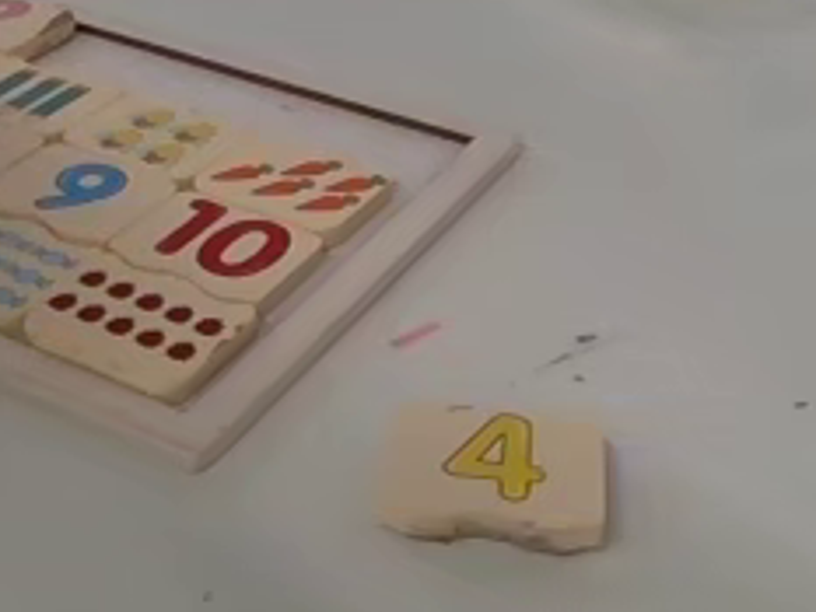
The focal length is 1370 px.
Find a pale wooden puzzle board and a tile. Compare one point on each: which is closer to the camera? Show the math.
Pale wooden puzzle board: pixel (439, 162), depth ≈ 30.5 cm
Tile: pixel (471, 473), depth ≈ 21.6 cm
Depths: 21.6 < 30.5
Closer to the camera: tile
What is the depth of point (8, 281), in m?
0.260
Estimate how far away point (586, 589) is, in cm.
20.3
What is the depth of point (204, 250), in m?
0.268
